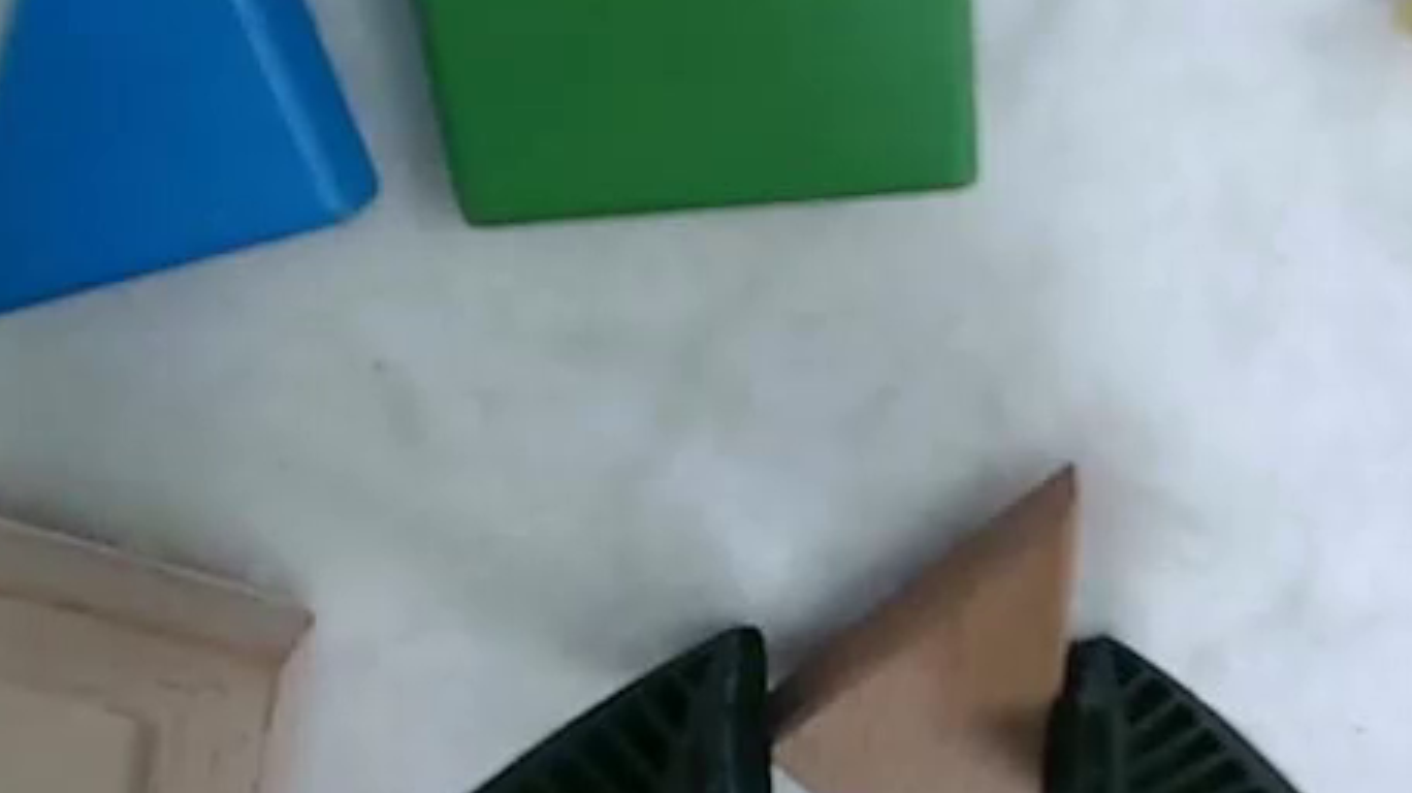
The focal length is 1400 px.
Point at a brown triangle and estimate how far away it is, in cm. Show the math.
Pixel: (911, 720)
Edges: (780, 693), (1045, 723)
Span in pixels = √((1045 − 780)² + (723 − 693)²) = 267 px
Real span ≈ 2.3 cm
Distance from the camera = focal length × real span ÷ span in pixels = 1400 × 2.3 ÷ 267 = 12.1 cm
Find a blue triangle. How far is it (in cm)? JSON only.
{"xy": [168, 125], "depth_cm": 9.5}
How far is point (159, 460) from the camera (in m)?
0.118
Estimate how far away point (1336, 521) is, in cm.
11.6
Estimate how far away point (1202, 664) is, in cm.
12.4
